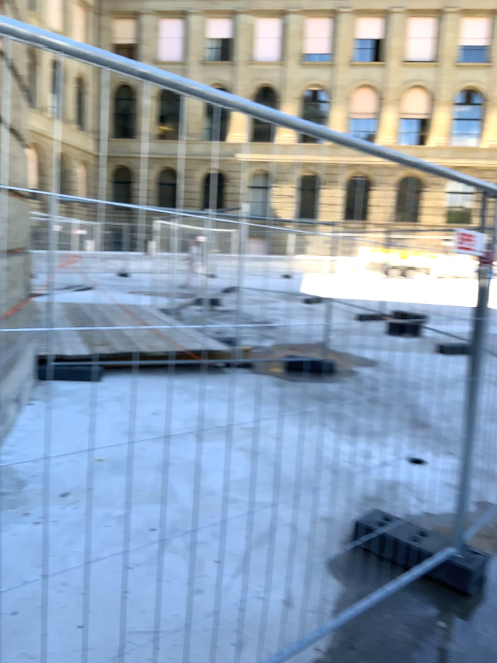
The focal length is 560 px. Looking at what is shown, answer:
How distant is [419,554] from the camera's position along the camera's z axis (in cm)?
296

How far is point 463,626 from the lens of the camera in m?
2.51

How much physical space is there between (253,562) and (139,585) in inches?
23.4

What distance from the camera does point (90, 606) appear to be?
2465mm

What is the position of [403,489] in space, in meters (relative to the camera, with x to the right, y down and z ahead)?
(1.04, 1.08, 3.77)

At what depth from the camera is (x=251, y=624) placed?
2439mm

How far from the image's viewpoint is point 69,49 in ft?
3.78

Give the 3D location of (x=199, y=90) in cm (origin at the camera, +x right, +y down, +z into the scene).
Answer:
(-12, -57, 134)

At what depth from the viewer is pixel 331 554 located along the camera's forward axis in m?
3.01

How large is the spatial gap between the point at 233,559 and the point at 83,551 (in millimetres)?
771

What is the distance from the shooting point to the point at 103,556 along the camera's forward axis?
2822 millimetres

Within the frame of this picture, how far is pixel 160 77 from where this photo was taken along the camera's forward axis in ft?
4.39

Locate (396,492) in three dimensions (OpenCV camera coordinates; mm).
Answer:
(981, 1088, 3734)

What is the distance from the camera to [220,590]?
2633mm
